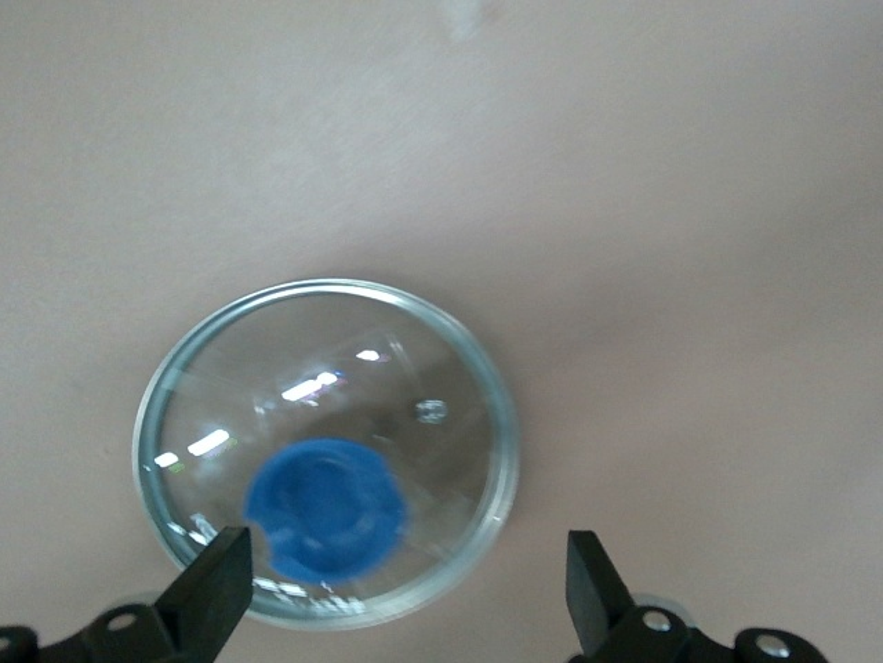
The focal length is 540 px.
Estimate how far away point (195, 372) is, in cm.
23.2
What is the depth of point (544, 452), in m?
0.267
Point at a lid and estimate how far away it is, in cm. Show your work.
Pixel: (329, 415)
Endpoints: (160, 537), (494, 370)
Apparent span = sqrt((494 - 160)^2 + (537 - 370)^2) = 373 px
Actual span ≈ 17.0 cm
Distance = focal length * actual span / apparent span = 540 * 17.0 / 373 = 24.6 cm
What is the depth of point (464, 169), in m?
0.235
